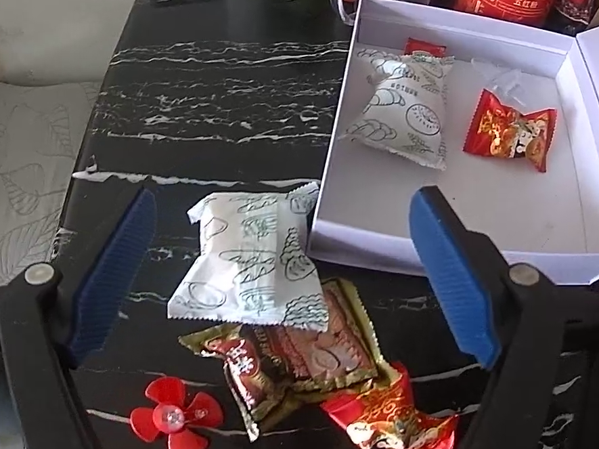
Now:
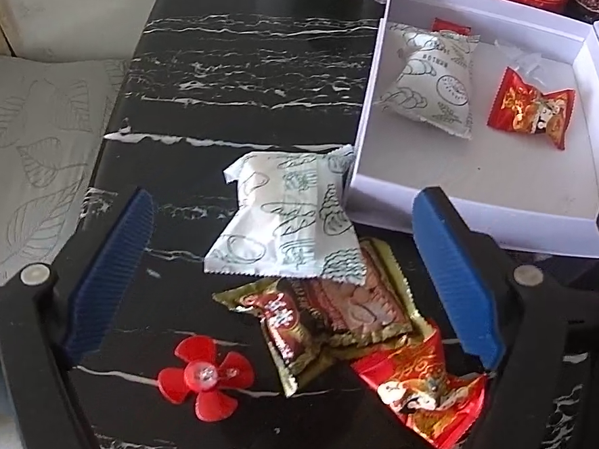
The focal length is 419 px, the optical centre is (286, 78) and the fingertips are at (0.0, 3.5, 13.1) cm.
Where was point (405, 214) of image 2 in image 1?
[373, 253]
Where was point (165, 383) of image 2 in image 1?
[137, 422]
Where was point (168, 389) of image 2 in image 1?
[140, 427]
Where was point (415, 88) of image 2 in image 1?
[383, 119]
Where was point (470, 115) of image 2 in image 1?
[442, 144]
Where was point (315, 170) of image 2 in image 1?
[275, 214]
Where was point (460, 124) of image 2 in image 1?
[432, 153]
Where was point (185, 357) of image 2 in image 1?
[155, 398]
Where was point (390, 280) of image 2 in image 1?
[357, 323]
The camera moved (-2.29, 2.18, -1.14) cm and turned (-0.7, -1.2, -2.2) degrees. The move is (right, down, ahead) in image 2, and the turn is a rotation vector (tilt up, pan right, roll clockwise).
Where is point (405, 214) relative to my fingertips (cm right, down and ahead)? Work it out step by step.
Match in image 1: (373, 253)
Lens distortion: too large to triangulate
Estimated depth ≈ 25.9 cm
Right of the camera ≈ 7.9 cm
Down from the camera ≈ 9.0 cm
From the fingertips = (right, down, depth) - fingertips = (7.9, 9.0, 25.9) - (0.0, 3.5, 13.1) = (7.9, 5.5, 12.8) cm
Is that point where the fingertips would close? no
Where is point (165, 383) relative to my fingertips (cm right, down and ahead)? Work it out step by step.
Match in image 1: (137, 422)
Lens distortion: too large to triangulate
Estimated depth ≈ 19.6 cm
Right of the camera ≈ -7.3 cm
Down from the camera ≈ 18.5 cm
From the fingertips = (right, down, depth) - fingertips = (-7.3, 18.5, 19.6) - (0.0, 3.5, 13.1) = (-7.3, 15.0, 6.5) cm
Is that point where the fingertips would close? no
